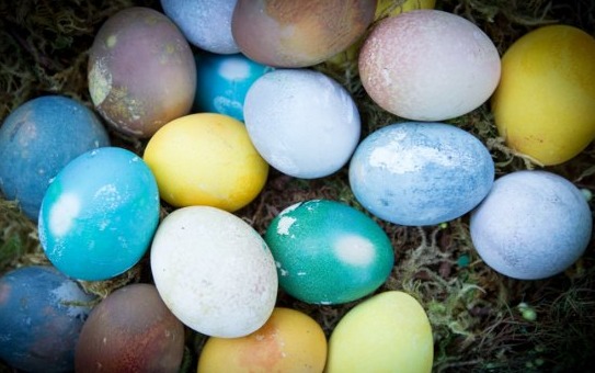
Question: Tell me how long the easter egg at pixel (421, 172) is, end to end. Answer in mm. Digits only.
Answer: 60

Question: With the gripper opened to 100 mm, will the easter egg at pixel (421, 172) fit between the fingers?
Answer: yes

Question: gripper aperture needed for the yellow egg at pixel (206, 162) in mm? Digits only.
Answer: 40

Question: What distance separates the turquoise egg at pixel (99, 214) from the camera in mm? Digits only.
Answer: 352

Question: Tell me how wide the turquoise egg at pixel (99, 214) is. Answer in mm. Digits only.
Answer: 46

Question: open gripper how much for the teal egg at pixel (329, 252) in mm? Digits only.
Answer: 43

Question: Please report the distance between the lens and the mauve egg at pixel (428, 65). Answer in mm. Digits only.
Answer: 360

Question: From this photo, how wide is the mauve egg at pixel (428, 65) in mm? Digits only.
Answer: 45

